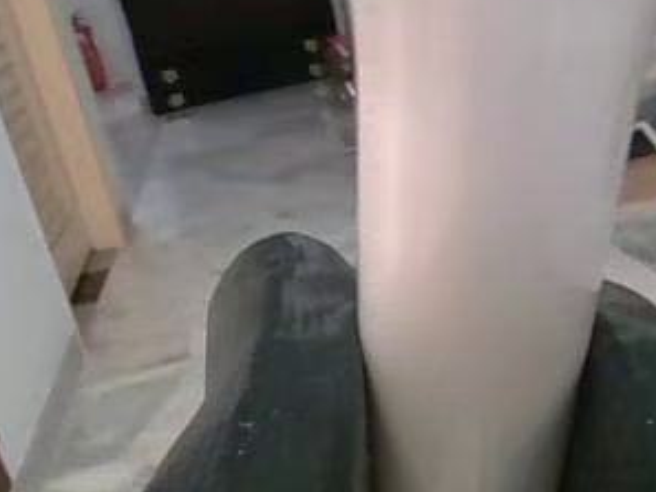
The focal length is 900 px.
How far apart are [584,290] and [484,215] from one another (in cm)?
1.2

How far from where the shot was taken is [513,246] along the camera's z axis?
0.213 ft

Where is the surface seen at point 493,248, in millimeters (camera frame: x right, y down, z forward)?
(12, 0, 65)

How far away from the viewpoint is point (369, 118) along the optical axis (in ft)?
0.223

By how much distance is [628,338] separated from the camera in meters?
0.074

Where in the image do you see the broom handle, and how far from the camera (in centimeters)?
(482, 228), 6.5 centimeters

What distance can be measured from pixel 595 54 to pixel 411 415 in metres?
0.034

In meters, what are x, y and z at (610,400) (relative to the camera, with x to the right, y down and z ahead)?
(0.023, 0.012, 0.071)

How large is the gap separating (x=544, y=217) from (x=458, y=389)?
1.8cm

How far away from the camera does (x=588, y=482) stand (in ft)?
0.246

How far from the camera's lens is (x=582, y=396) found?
0.076 m

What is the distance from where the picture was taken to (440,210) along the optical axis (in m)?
0.066

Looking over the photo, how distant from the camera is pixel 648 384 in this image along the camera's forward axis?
0.068 metres

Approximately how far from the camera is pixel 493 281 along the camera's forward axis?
67 mm
